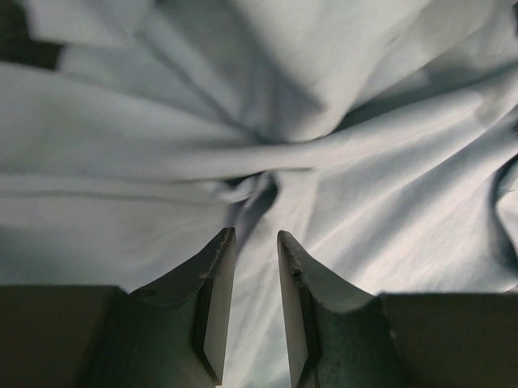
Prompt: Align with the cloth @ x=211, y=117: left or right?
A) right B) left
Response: B

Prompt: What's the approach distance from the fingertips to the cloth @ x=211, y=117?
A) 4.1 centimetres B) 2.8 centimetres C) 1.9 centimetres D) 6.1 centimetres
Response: A

